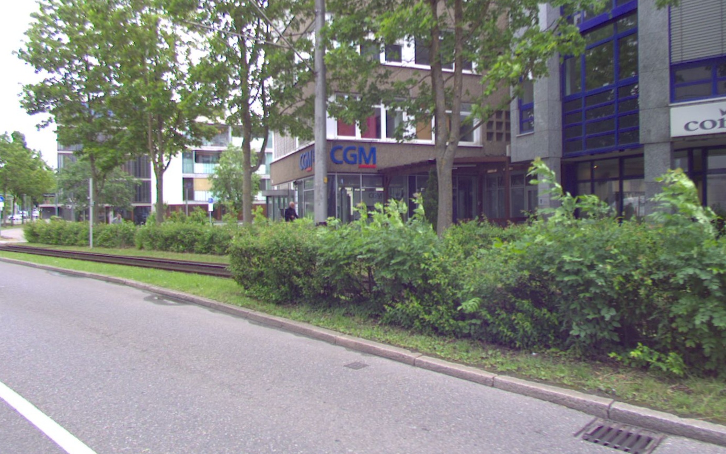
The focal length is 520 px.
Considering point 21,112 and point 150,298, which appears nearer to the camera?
point 150,298

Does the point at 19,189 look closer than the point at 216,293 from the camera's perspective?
No

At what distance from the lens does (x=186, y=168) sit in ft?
172

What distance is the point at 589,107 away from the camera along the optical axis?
51.1 ft

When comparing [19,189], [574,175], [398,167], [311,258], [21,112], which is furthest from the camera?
[19,189]

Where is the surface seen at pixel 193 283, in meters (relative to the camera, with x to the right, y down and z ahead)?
(-3.61, 1.17, 11.36)

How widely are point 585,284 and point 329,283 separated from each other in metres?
3.76

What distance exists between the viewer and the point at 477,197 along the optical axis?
79.8ft

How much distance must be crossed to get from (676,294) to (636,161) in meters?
14.4

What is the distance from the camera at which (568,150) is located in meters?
16.4

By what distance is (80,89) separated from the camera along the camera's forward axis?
2644cm

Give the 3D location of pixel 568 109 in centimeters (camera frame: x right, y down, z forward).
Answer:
(660, -366, 1634)

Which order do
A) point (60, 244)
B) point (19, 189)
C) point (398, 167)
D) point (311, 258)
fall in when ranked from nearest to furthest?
point (311, 258) < point (398, 167) < point (60, 244) < point (19, 189)

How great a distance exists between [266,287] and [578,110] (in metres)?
11.9

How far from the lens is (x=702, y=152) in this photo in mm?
14513

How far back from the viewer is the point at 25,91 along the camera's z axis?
2659 cm

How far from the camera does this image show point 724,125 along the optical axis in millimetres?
11799

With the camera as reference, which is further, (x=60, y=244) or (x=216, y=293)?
(x=60, y=244)

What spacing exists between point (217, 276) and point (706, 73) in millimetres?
13191

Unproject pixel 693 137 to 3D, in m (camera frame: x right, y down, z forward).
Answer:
(8.00, -2.10, 12.26)

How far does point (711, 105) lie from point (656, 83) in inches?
54.7

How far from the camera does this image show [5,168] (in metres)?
57.8

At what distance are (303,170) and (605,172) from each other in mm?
13036
